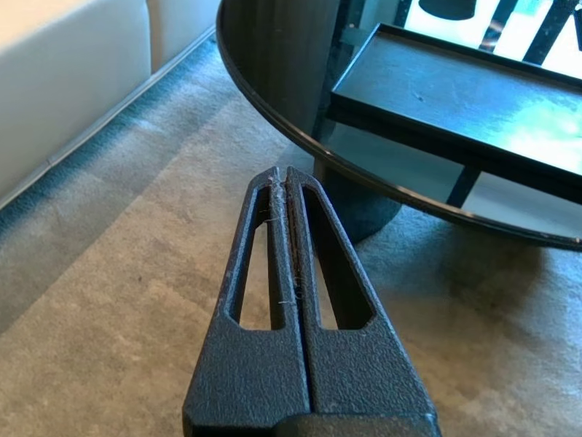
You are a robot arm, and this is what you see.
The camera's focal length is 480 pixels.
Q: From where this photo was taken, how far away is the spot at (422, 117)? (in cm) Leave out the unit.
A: 66.6
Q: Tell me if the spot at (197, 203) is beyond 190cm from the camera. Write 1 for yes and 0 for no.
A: 0
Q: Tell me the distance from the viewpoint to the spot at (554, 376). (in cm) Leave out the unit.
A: 92.8
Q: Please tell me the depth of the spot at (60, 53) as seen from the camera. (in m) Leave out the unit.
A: 0.843
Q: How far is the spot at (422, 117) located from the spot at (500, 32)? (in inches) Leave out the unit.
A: 13.8
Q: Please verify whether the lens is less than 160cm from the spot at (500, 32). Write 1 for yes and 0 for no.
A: 1
